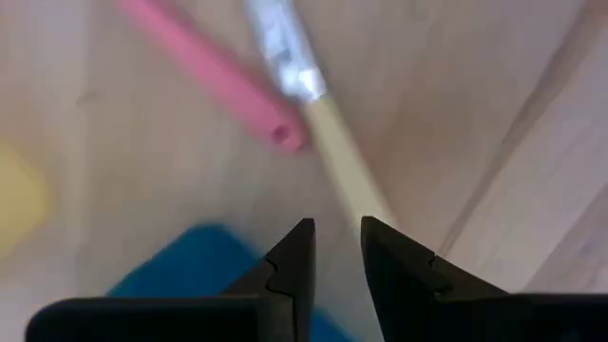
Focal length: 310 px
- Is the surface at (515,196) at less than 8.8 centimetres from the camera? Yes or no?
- No.
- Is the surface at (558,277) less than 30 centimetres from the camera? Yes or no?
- Yes.
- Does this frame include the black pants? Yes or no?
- No.
